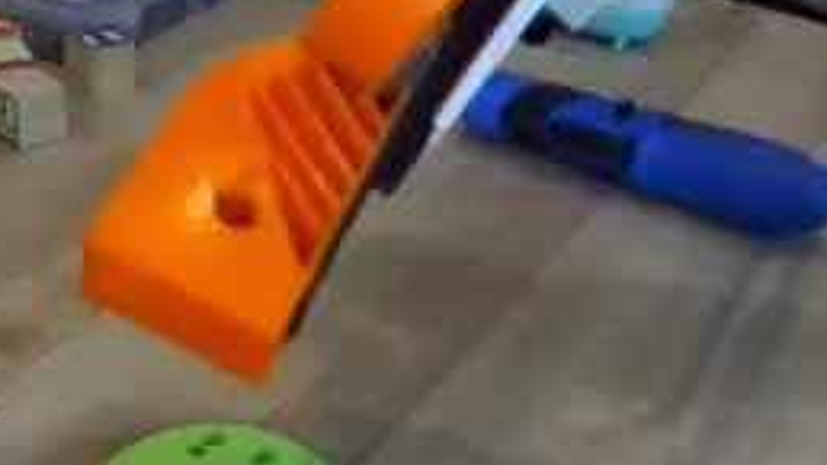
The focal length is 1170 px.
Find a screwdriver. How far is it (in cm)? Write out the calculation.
Position in the image: (748, 184)
Opposite edges: (661, 198), (687, 122)
Apparent span = √((687 − 661)² + (198 − 122)²) = 80 px
Actual span ≈ 4.1 cm
Distance = focal length × actual span ÷ apparent span = 1170 × 4.1 ÷ 80 = 60.0 cm
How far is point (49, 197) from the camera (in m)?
0.566
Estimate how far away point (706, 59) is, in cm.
80.8
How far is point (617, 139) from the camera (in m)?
0.614
